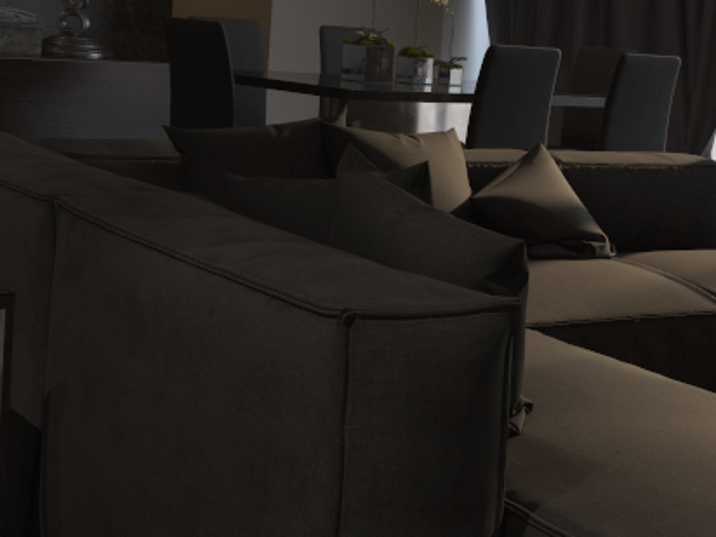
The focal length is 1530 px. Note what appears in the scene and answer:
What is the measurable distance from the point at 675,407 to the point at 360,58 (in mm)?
3876

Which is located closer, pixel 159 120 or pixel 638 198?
pixel 638 198

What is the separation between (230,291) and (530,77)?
11.5 feet

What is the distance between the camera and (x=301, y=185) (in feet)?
9.09

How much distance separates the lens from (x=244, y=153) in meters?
3.75

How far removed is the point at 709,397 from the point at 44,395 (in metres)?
1.14

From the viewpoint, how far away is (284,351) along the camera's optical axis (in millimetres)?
2028

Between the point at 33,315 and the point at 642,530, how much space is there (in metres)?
1.32

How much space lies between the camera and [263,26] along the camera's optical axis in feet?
28.2

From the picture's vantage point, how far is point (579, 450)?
2.29 meters

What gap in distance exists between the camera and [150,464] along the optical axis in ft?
7.56

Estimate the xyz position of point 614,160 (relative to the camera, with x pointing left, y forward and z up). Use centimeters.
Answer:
(-75, 449, 32)

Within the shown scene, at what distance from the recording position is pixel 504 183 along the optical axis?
4023 mm

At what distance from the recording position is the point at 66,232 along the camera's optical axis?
8.98ft

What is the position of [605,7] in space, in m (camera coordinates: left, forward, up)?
(-1.44, 8.89, 1.54)

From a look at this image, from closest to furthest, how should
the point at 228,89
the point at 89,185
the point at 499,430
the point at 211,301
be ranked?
1. the point at 499,430
2. the point at 211,301
3. the point at 89,185
4. the point at 228,89

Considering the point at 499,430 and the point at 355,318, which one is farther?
the point at 499,430

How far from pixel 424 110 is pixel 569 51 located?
2.85m

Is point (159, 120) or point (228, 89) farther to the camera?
point (159, 120)

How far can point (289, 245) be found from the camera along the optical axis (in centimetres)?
231

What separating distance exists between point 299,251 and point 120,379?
1.19 feet

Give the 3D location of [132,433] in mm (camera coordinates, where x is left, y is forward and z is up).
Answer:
(318, 2363, -237)

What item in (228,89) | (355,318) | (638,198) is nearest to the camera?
(355,318)
